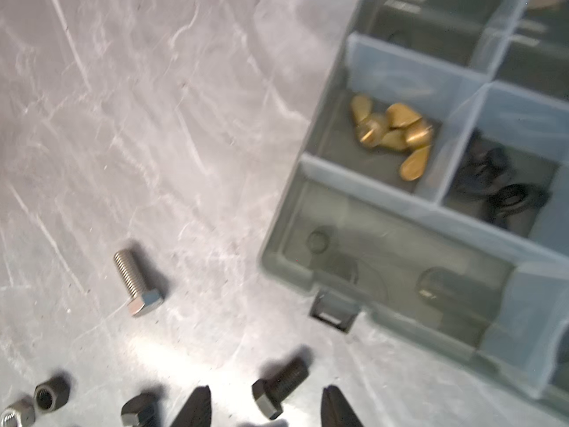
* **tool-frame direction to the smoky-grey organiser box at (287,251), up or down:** down
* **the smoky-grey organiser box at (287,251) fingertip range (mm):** 131
